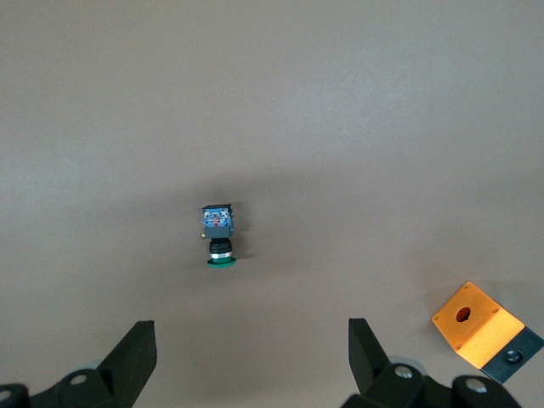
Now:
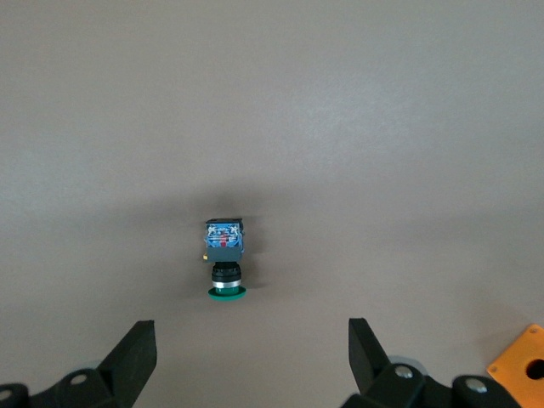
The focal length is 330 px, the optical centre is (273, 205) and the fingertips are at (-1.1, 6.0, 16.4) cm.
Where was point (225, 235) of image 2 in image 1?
[217, 218]
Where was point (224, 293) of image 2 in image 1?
[219, 262]
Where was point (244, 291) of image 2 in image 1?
[234, 260]
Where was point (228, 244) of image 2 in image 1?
[219, 224]
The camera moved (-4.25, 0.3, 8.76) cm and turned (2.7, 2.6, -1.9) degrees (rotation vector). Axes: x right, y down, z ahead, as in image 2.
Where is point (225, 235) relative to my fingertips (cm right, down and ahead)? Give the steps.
Match in image 1: (217, 218)
Lens distortion: small
Without the rotation = (217, 218) rotated by (-2.7, -2.6, 1.9) degrees = (201, 232)
Disparity in x = 201 − 225 = -24 px
Pixels from centre = 201 − 273 = -72 px
Depth = (focal length × move right − pixels from centre × move ahead) ÷ disparity = (330 × (-4.25) − (-72) × 8.76) ÷ (-24) = (-1402.5 − (-630.72)) ÷ (-24) = -771.78 ÷ (-24) = 32.2 cm
Right of the camera = (x − centre x) × depth ÷ focal length = (225 − 273) × 32.2 ÷ 330 = -4.7 cm
Down from the camera = (y − centre y) × depth ÷ focal length = (235 − 205) × 32.2 ÷ 330 = 2.9 cm
Offset = (right, down, depth) − fingertips = (-4.7, 2.9, 32.2) − (-1.1, 6.0, 16.4) = (-3.6, -3.1, 15.8) cm
Would the fingertips close on that exact spot? no
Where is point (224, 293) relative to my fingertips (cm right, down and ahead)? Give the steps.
Match in image 1: (219, 262)
Lens distortion: small
Without the rotation = (219, 262) rotated by (-2.7, -2.6, 1.9) degrees = (201, 277)
Disparity in x = 201 − 224 = -23 px
Pixels from centre = 201 − 273 = -72 px
Depth = (focal length × move right − pixels from centre × move ahead) ÷ disparity = (330 × (-4.25) − (-72) × 8.76) ÷ (-23) = (-1402.5 − (-630.72)) ÷ (-23) = -771.78 ÷ (-23) = 33.6 cm
Right of the camera = (x − centre x) × depth ÷ focal length = (224 − 273) × 33.6 ÷ 330 = -5.0 cm
Down from the camera = (y − centre y) × depth ÷ focal length = (293 − 205) × 33.6 ÷ 330 = 9.0 cm
Offset = (right, down, depth) − fingertips = (-5.0, 9.0, 33.6) − (-1.1, 6.0, 16.4) = (-3.9, 3.0, 17.2) cm
Would the fingertips close on that exact spot? no
